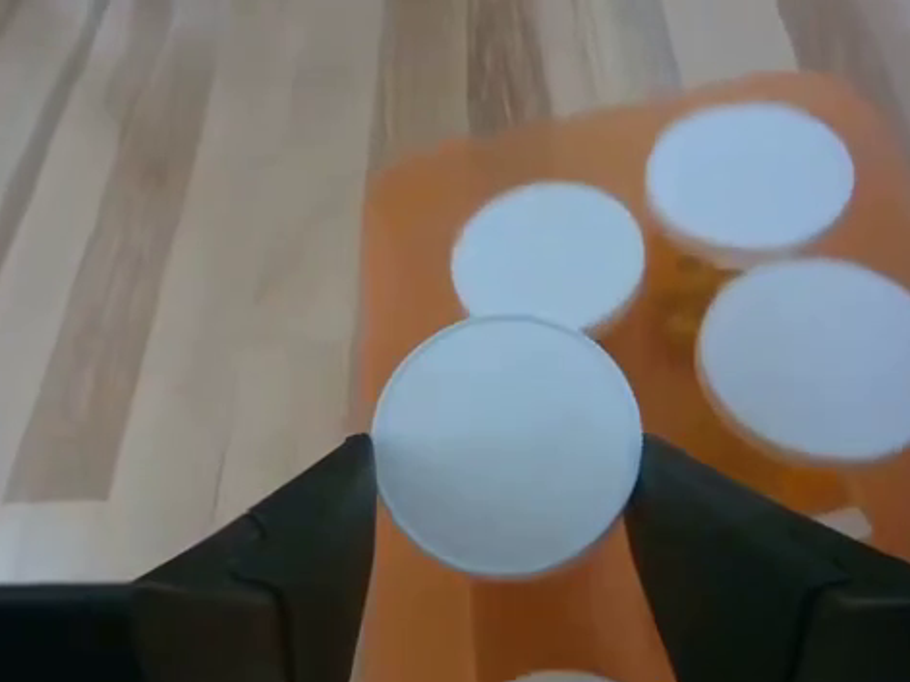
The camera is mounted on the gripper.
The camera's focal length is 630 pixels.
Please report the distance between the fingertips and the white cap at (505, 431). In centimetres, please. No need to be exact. Something like 1 centimetre.
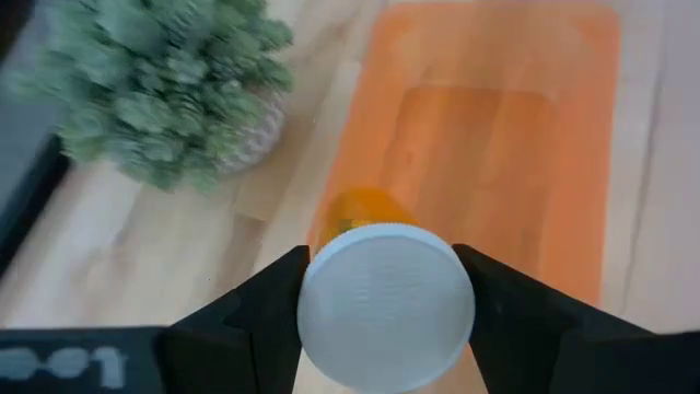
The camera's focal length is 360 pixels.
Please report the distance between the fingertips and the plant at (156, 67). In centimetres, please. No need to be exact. Something like 15 centimetres.
